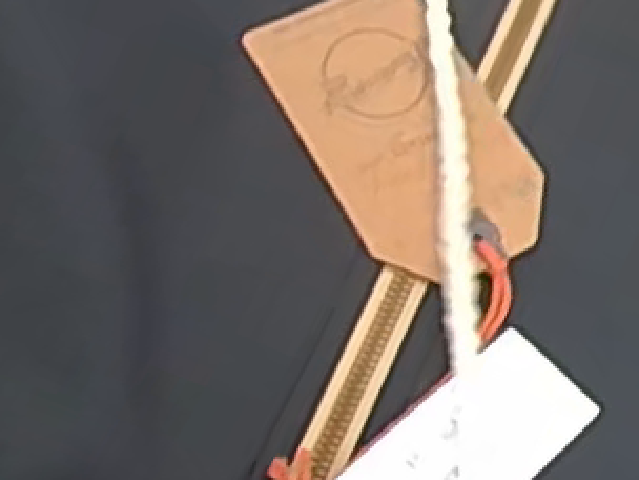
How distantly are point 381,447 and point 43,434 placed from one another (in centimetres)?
8.5

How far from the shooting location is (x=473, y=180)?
0.349 metres

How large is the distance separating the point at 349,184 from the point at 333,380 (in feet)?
0.196

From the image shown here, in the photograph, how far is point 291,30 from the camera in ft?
1.220

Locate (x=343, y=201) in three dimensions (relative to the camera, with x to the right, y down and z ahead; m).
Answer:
(0.007, -0.011, 0.348)

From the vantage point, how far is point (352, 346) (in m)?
0.330

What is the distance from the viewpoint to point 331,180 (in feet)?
1.150

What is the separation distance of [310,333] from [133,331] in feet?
0.158

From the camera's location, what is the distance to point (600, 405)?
1.058 feet

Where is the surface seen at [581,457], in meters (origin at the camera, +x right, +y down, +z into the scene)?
(0.068, 0.056, 0.315)

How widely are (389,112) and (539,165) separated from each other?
0.153 ft

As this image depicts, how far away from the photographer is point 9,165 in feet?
1.084

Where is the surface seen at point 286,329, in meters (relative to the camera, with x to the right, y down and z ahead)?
(-0.009, 0.024, 0.327)

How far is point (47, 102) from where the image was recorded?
1.121 ft

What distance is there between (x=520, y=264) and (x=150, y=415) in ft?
0.372

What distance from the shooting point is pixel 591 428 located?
31.9cm

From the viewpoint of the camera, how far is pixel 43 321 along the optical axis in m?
0.313
